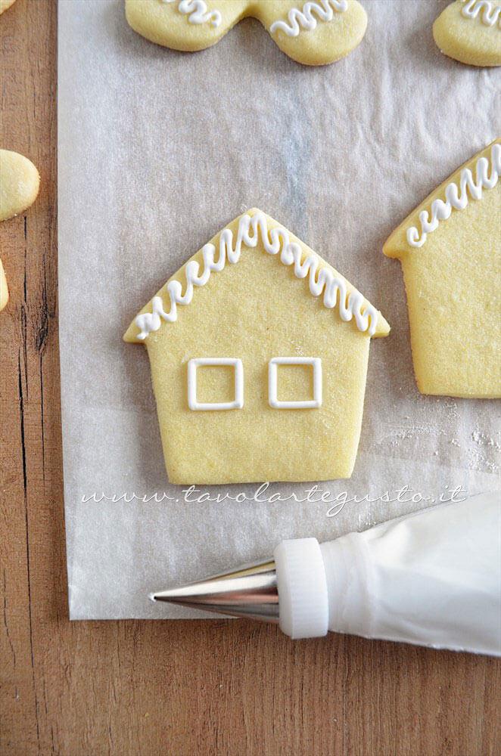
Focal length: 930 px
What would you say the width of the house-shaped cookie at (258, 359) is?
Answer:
79 mm
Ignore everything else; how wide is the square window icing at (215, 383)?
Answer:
16 mm
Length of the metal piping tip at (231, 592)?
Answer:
35 mm
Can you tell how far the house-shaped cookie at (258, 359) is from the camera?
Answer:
275 mm
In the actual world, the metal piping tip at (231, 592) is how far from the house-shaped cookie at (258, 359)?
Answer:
68 mm
